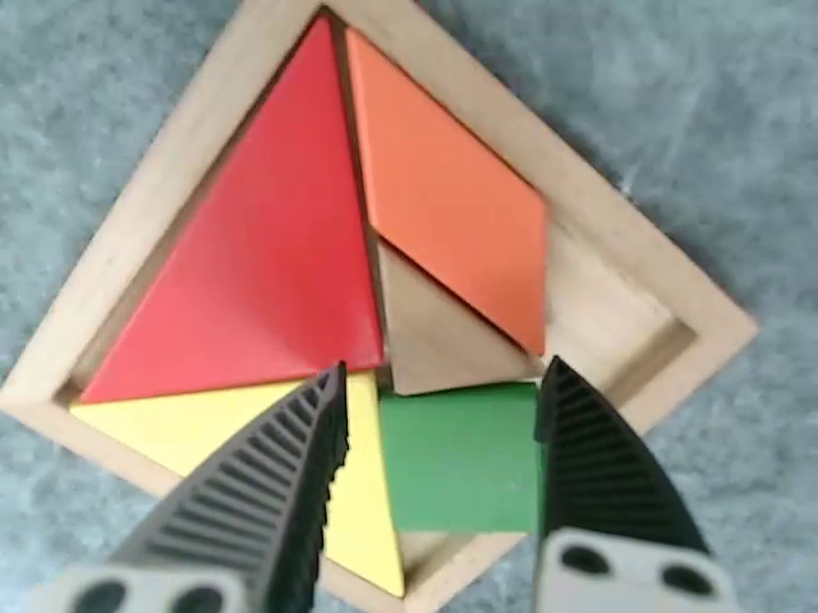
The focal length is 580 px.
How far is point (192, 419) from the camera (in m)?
0.124
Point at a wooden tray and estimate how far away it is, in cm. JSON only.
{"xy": [155, 192], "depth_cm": 10.5}
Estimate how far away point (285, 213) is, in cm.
10.5
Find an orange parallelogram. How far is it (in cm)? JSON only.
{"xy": [447, 192], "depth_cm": 10.2}
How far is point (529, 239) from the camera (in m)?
0.107
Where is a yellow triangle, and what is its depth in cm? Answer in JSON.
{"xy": [201, 423], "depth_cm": 12.5}
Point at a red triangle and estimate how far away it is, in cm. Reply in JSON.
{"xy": [257, 256], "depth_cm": 10.8}
